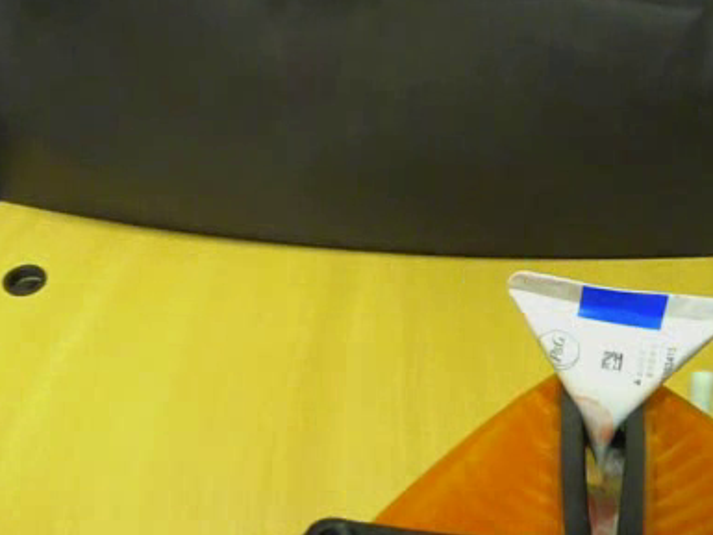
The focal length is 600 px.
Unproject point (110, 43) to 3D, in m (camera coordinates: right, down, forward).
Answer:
(-0.258, -0.210, 0.505)

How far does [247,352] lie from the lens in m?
0.511

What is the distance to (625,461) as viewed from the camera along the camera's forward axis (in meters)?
0.103

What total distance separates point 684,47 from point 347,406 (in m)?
0.475

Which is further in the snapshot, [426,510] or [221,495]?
[221,495]

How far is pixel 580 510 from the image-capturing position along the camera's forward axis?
92mm

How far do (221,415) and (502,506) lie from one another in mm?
387

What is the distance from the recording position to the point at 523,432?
0.389 feet

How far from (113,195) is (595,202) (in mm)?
530

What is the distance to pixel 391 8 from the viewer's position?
46.7 cm

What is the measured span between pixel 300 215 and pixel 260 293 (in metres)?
0.106

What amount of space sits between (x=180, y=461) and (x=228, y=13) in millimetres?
407

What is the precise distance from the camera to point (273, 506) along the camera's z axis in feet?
1.242

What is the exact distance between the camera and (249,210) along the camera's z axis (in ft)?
2.041

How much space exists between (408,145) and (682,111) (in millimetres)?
279

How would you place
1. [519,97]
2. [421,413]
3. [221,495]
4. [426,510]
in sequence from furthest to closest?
[519,97] > [421,413] > [221,495] > [426,510]

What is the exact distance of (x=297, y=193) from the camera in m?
0.604

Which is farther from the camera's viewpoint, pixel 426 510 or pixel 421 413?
pixel 421 413

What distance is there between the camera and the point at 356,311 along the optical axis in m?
0.559

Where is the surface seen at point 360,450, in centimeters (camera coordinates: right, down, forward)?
(-0.9, 15.0, 42.0)

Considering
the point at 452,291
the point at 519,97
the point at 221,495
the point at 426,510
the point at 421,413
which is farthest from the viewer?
the point at 452,291

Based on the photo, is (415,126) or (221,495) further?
(415,126)

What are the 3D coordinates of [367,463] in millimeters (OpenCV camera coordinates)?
(-5, 158, 409)
